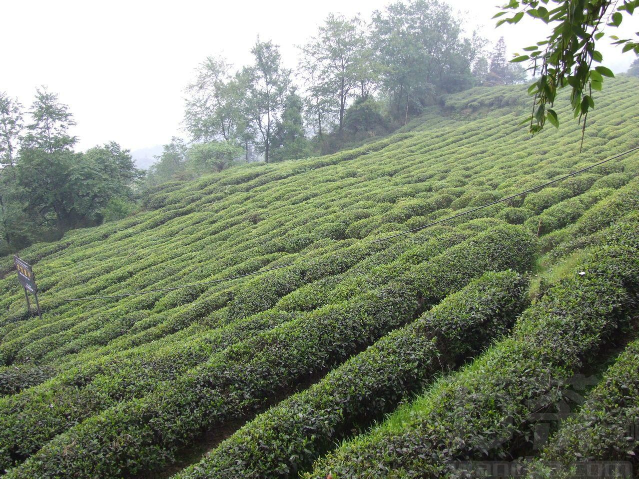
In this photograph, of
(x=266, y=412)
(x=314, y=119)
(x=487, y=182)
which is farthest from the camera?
(x=314, y=119)

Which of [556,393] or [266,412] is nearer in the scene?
[556,393]

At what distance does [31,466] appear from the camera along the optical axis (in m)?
5.05

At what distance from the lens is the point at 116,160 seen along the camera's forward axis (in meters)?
28.5

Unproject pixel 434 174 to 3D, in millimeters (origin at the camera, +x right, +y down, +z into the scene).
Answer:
(5838, -3311, 19438)

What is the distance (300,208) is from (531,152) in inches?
480

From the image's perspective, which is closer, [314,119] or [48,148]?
[48,148]

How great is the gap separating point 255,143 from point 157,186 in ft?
44.9

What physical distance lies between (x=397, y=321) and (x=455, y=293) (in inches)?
48.9

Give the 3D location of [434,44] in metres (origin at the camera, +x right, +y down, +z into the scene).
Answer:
(14.32, -24.24, 47.69)

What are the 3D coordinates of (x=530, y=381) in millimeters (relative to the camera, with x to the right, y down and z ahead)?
(2351, 1588, 4285)

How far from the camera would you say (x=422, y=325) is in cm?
633

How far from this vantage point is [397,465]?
3770 millimetres

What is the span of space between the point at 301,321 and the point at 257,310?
2.72 m

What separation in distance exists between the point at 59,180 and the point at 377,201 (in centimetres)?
2261

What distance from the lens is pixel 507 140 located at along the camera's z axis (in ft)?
78.8

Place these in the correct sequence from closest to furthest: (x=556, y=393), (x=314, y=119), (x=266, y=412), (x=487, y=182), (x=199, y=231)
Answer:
(x=556, y=393)
(x=266, y=412)
(x=487, y=182)
(x=199, y=231)
(x=314, y=119)

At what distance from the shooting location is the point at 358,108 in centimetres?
4125

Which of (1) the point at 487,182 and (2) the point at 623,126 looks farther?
(2) the point at 623,126

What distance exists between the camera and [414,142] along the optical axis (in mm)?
30188

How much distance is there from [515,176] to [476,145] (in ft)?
32.1

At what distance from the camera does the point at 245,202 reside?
23.0 metres

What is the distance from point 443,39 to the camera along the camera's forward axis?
47.6 m
